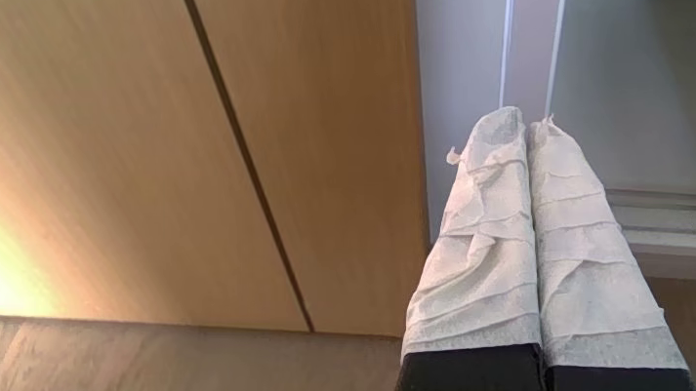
the surface at (687,102) z-depth: 962 millimetres
greater camera distance (the surface at (304,87), the surface at (454,38)): the surface at (454,38)
Euclidean the surface at (620,136)–the surface at (620,182): 94 millimetres
d(the surface at (304,87), the surface at (687,102)): 739 millimetres
measured distance the surface at (107,382) to the surface at (5,8): 551 millimetres
estimated depth of the surface at (107,382): 901 millimetres
the surface at (620,182) z distance from camera: 880 millimetres
the surface at (5,8) distance to camera: 504 millimetres
